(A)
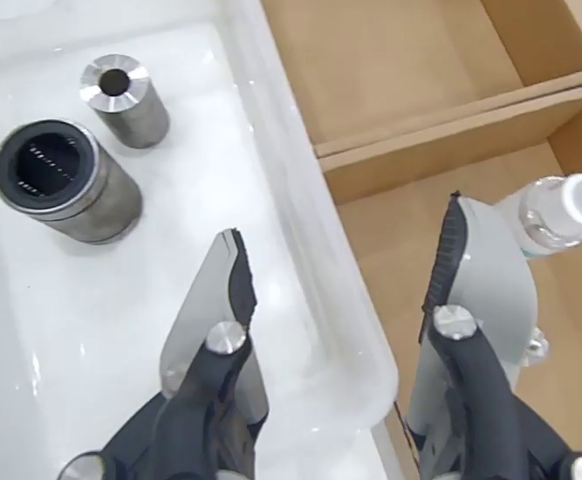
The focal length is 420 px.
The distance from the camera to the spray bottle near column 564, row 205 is 17.3 cm.
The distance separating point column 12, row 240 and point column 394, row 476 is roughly 27.9 cm.
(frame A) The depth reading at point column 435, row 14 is 32.4 cm.
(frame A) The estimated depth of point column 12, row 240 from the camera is 28.3 cm.
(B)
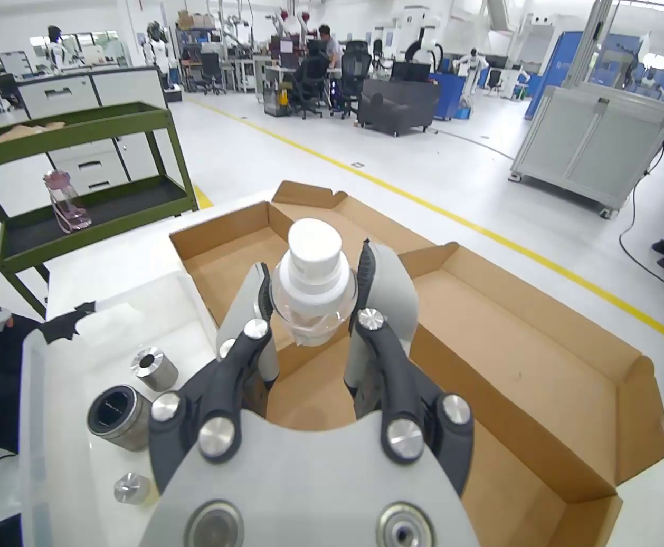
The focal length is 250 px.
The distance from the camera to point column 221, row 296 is 43.3 cm.
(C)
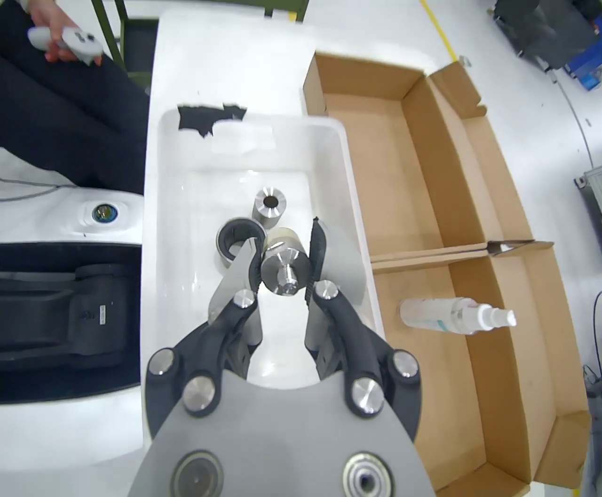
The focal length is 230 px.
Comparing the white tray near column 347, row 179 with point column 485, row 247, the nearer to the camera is the white tray near column 347, row 179.
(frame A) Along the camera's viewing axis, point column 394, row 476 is 25.2 cm out.
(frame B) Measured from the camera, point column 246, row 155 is 258.4 cm away.
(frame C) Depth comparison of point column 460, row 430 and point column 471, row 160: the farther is point column 471, row 160.
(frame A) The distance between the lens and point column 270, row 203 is 29.3 cm.
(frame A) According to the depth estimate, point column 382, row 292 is 27.7 cm from the camera.
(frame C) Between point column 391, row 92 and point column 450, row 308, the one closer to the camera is point column 450, row 308.
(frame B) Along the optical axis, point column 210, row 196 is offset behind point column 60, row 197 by 111.7 cm.
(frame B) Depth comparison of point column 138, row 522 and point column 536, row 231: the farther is point column 536, row 231.
